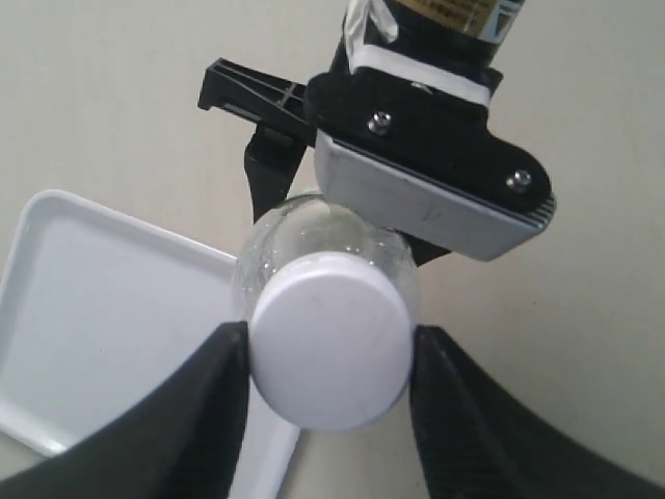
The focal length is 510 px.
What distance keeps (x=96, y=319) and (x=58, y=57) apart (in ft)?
0.668

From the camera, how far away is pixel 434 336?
0.111m

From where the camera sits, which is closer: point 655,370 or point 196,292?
point 655,370

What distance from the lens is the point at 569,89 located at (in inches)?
12.56

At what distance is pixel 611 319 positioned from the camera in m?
0.313

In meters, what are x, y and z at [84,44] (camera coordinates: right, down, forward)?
(-0.187, -0.139, 0.395)

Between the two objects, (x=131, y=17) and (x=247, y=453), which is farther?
(x=131, y=17)

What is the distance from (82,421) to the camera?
1.265 feet

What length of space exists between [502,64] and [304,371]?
11.49 inches

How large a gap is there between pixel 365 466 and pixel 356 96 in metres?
0.114

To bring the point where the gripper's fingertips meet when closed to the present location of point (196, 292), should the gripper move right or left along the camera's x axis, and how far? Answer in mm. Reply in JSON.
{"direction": "left", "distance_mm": 98}

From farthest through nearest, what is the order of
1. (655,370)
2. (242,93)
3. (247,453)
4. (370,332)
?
1. (655,370)
2. (242,93)
3. (370,332)
4. (247,453)

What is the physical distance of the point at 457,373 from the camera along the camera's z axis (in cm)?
9.5

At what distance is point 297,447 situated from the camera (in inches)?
2.73

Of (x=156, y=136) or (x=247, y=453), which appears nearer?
(x=247, y=453)

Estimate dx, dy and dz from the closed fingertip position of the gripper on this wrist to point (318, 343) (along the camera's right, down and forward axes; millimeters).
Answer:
(-4, -8, -16)

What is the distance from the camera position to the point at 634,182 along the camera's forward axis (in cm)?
31.1

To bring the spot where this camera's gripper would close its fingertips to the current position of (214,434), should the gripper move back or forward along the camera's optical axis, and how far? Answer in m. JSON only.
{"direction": "back", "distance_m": 0.032}

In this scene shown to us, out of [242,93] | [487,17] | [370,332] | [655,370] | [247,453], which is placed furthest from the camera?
[655,370]

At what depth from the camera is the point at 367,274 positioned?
0.371 feet

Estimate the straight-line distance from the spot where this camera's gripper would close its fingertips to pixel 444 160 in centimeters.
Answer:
6.9

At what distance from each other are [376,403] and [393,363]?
0.031 metres

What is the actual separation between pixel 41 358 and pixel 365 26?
360mm

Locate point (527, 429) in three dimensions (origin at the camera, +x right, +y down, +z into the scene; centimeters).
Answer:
(3.0, 3.0, 7.7)

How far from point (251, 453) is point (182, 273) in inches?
12.55

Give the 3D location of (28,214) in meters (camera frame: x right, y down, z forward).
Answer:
(-0.232, -0.009, 0.397)

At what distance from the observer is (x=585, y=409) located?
1.034 feet
